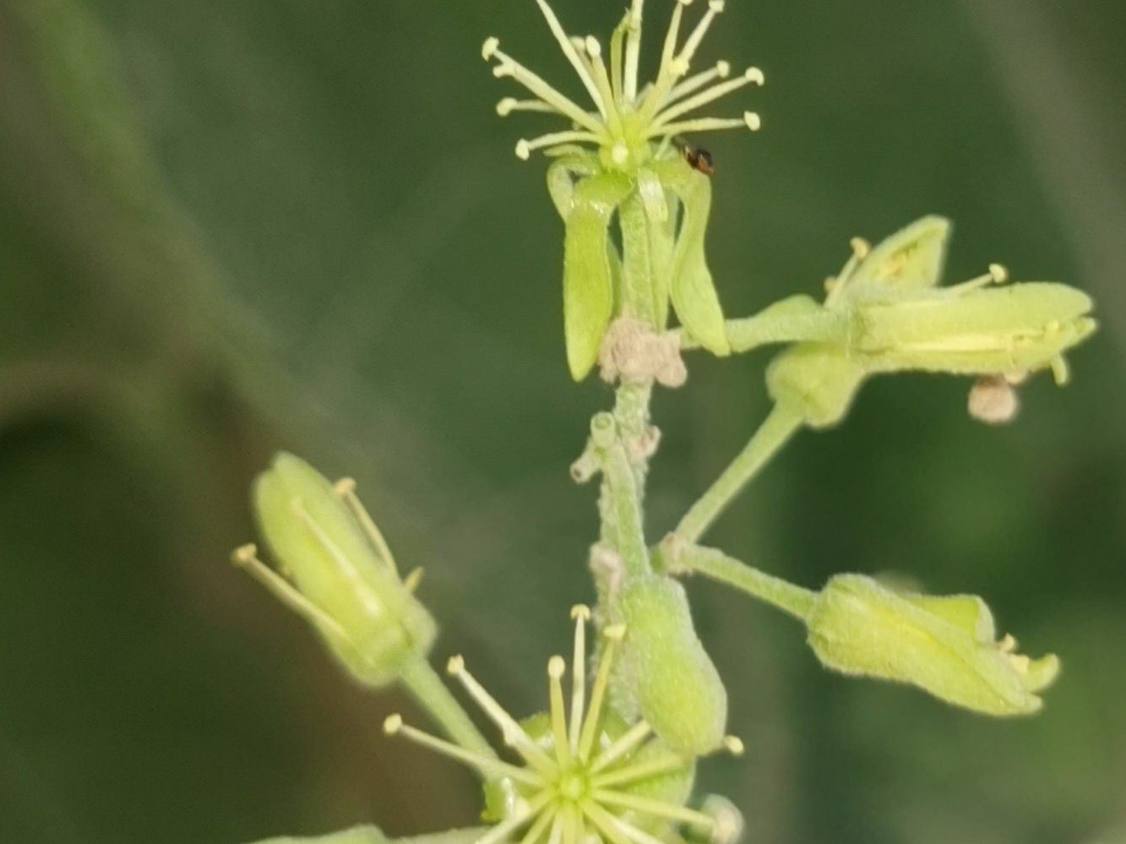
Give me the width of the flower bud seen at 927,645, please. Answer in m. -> 0.004
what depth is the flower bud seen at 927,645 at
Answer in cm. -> 11.3
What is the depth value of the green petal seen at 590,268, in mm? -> 110
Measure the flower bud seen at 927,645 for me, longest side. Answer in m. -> 0.010
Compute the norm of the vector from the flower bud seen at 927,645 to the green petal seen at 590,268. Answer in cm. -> 2.1
